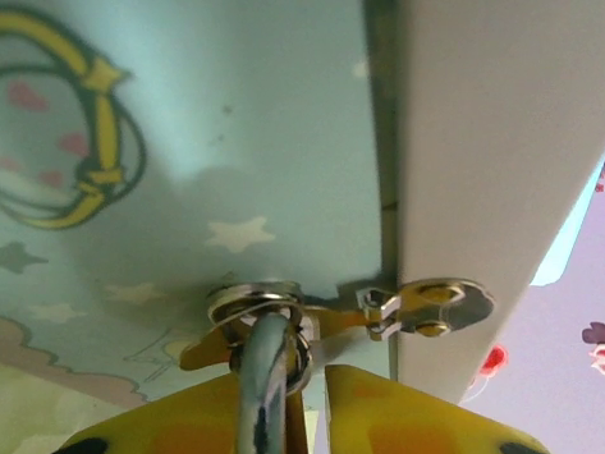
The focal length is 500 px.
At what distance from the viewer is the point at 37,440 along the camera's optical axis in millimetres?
129

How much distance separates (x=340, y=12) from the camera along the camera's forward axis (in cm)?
4.2

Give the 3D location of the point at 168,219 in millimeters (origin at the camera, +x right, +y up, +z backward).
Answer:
(-17, 1, -64)

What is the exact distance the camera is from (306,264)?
7.3 cm

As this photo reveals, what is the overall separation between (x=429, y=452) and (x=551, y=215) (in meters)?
0.035

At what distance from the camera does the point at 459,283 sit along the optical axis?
0.076m

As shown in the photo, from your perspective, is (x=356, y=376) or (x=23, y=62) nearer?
(x=23, y=62)

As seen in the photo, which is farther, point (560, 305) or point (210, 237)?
point (560, 305)

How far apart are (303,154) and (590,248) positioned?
65.8cm

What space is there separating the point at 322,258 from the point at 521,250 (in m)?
0.028

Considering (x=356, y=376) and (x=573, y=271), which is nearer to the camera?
(x=356, y=376)

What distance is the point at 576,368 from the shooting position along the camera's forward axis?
565 millimetres

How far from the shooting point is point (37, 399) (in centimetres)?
12.7

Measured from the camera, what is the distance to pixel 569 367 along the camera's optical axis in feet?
1.858

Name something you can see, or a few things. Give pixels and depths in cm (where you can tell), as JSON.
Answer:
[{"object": "key", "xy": [432, 307], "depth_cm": 8.0}, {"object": "padlock", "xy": [265, 400]}]

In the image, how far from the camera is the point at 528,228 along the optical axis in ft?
0.220

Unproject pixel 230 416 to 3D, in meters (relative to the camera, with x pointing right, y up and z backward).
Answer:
(-0.010, -0.027, -0.072)
